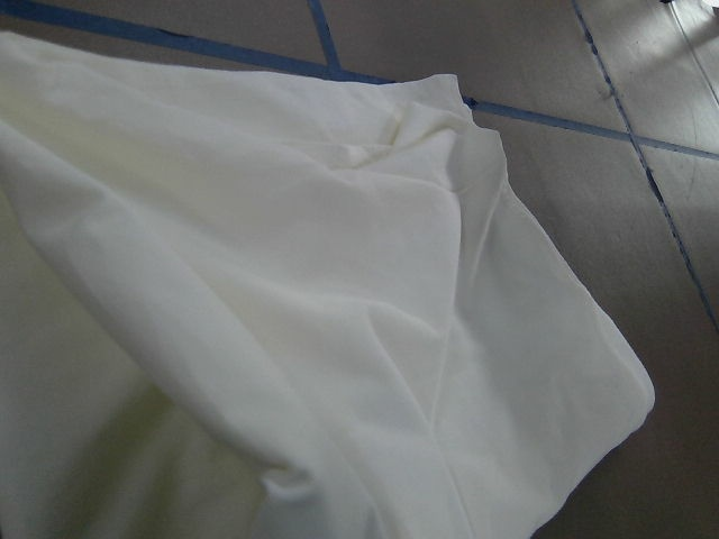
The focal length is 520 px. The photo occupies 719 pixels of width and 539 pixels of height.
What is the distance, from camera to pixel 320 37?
31.4 centimetres

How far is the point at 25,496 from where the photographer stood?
151mm

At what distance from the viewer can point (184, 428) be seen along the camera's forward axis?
0.183 m

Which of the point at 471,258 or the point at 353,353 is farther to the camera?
the point at 471,258

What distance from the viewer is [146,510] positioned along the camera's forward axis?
168mm

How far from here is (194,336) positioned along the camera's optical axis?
0.148m

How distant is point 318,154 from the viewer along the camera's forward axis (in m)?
0.253

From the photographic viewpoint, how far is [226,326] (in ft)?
0.515

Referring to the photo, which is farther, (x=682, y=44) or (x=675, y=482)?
(x=682, y=44)

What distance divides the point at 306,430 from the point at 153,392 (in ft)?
0.191

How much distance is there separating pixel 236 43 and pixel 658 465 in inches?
15.06

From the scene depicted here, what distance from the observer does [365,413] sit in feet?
0.662

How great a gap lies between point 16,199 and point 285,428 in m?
0.099

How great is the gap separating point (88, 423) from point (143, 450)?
20 millimetres

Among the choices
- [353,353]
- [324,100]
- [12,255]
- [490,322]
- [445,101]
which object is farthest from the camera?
[445,101]

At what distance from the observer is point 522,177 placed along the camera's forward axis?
1.291 ft

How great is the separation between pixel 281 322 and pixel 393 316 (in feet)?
0.209

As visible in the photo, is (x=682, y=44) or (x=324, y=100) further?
(x=682, y=44)

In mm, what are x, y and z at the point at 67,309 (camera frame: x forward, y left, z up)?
(173, 97, -12)

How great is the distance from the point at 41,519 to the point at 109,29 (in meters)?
0.198

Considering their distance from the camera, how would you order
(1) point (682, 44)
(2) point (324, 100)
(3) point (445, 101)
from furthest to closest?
(1) point (682, 44), (3) point (445, 101), (2) point (324, 100)

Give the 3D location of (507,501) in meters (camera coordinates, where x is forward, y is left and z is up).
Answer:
(0.262, -0.074, -0.115)

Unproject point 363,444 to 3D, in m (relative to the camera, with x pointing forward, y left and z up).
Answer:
(0.194, -0.001, -0.064)
